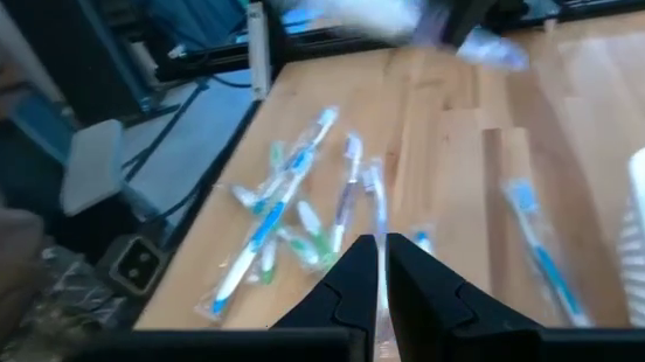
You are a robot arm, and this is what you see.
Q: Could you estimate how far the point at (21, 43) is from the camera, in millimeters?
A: 2441 mm
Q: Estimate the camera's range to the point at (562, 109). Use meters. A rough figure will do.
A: 0.39 m
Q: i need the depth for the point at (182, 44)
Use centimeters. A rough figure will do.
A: 75 cm
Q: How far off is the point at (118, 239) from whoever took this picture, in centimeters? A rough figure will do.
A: 37 cm
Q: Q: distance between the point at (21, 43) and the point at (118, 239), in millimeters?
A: 2788 mm
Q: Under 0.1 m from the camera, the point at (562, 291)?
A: nope
